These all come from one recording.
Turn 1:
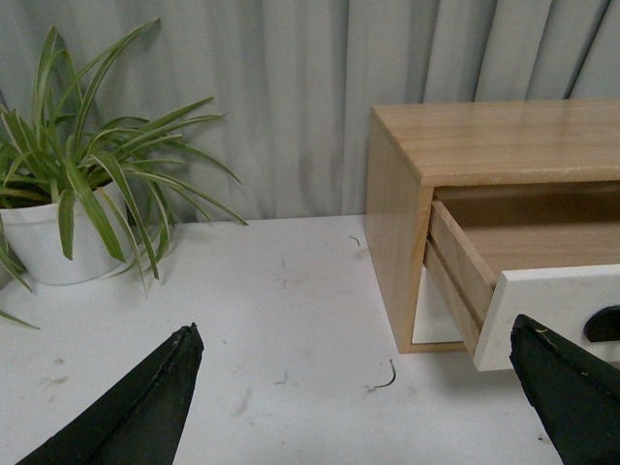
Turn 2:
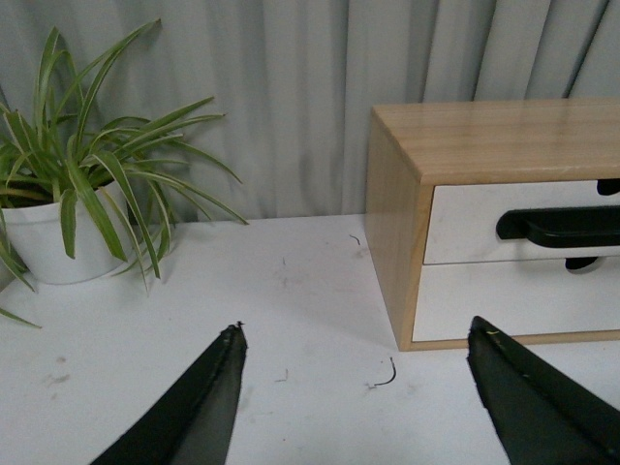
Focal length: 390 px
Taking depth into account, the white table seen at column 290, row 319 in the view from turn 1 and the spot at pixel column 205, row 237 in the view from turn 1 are 24 cm apart.
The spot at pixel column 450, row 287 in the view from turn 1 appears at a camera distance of 30 cm.
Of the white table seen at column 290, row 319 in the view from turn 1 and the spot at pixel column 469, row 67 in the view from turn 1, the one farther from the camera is the spot at pixel column 469, row 67 in the view from turn 1.
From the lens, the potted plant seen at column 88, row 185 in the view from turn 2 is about 46 cm away.
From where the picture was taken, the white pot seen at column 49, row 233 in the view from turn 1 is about 48 cm away.
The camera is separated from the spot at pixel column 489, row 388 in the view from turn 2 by 9 cm.
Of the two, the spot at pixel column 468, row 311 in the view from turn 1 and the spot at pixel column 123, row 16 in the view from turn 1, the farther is the spot at pixel column 123, row 16 in the view from turn 1.
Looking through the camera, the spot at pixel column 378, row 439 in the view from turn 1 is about 34 cm away.
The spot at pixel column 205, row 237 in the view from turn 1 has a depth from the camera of 64 cm.
